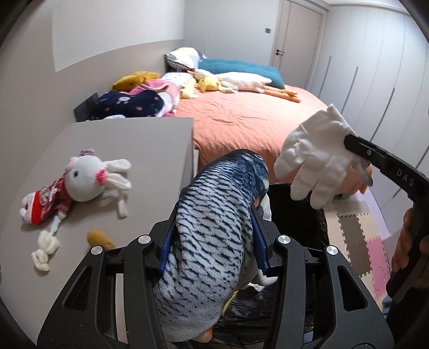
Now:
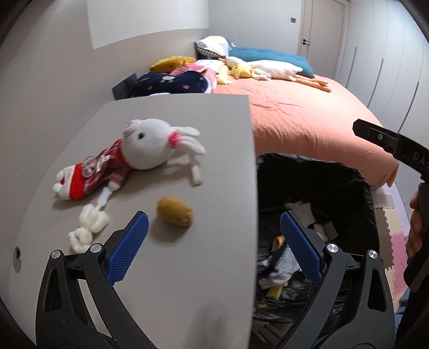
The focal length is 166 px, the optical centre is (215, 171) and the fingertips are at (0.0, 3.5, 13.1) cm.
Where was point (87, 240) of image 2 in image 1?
[44, 259]
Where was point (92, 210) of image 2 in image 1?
[46, 235]
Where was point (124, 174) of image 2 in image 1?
[68, 205]
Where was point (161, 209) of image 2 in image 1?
[89, 240]
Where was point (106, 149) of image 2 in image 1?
[56, 181]
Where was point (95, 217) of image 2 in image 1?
[48, 241]
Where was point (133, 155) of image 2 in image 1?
[72, 190]
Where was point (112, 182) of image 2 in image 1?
[60, 212]
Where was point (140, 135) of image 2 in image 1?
[75, 173]
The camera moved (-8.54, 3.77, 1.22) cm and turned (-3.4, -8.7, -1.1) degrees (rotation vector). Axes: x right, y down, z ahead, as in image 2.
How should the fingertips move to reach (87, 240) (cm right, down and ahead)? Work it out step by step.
Match in image 1: (44, 259)
Lens distortion: too large to triangulate
Depth ≈ 15.9 cm
Right of the camera ≈ -17.1 cm
Down from the camera ≈ 9.2 cm
Offset = (right, down, depth) - fingertips = (-17.1, 9.2, 15.9) - (0.0, 3.5, 13.1) = (-17.1, 5.7, 2.8) cm
Between the fingers? no
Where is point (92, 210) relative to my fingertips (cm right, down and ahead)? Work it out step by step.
Match in image 1: (46, 235)
Lens distortion: too large to triangulate
Depth ≈ 17.9 cm
Right of the camera ≈ -17.0 cm
Down from the camera ≈ 5.4 cm
Offset = (right, down, depth) - fingertips = (-17.0, 5.4, 17.9) - (0.0, 3.5, 13.1) = (-17.0, 1.9, 4.8) cm
Between the fingers? no
